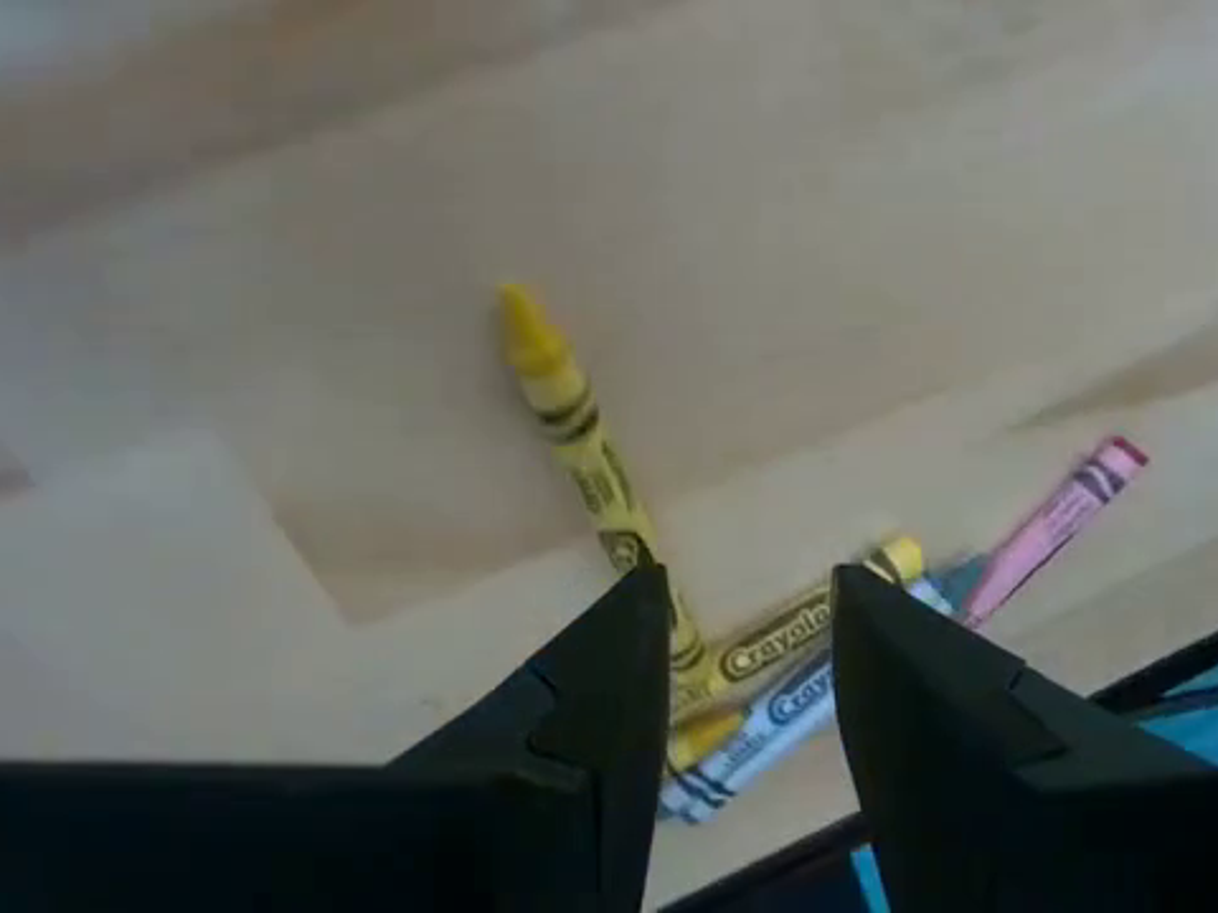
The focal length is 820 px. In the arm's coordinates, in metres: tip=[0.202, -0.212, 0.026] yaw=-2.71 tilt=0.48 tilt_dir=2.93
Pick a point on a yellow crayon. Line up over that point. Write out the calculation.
Yellow crayon: pixel (539, 356)
Going straight down, the gripper lands at: (654, 450)
Gap right in the picture: about -0.018 m
Gap up in the picture: about 0.023 m
Picture right, in the arm's axes = (cos(yaw), sin(yaw)) = (cos(-2.71), sin(-2.71)) = (-0.908, -0.418)
Picture up, in the arm's axes = (-sin(yaw), cos(yaw)) = (0.418, -0.908)
Move = gap right * picture right + gap up * picture up = -0.018 * (-0.908, -0.418) + 0.023 * (0.418, -0.908) = (0.026, -0.013) m
Target = tip + move = (0.202, -0.212) + (0.026, -0.013) = (0.228, -0.225) m
Length of the move = sqrt(0.026^2 + (-0.013)^2) = 0.029 m
Lined up before moving (within 0.02 m)? 0.029 >= 0.02, so no
